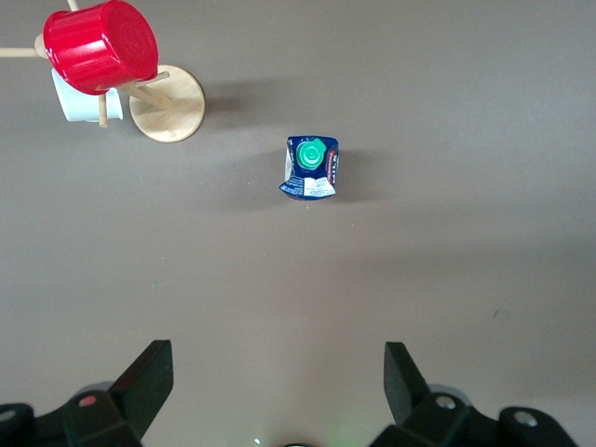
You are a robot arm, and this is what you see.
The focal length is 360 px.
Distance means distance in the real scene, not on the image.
the spot at column 240, row 292 ↔ the spot at column 288, row 297 distance: 8.7 cm
the spot at column 14, row 112 camera range: 61.6 cm
camera-nearest of the spot at column 288, row 297 and the spot at column 72, row 74: the spot at column 72, row 74
camera-to-spot at column 30, row 58 distance: 60.1 cm
the spot at column 14, row 112 to the spot at column 72, row 74 straight line: 40.9 cm
depth reading for the spot at column 236, row 166: 62.4 cm
distance between the spot at column 30, row 58 and the spot at column 236, row 166: 38.6 cm
